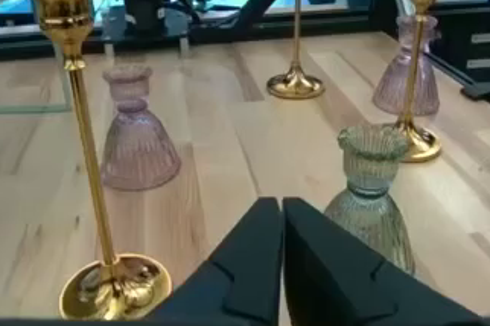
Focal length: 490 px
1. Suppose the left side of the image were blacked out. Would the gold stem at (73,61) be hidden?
yes
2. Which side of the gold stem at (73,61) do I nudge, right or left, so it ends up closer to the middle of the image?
left
